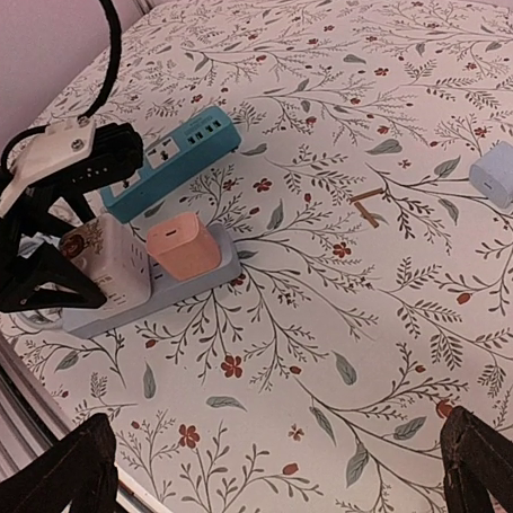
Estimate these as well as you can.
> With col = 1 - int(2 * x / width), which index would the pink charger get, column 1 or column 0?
column 1
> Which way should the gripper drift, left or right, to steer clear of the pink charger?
right
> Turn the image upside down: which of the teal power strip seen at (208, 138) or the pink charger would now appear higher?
the pink charger
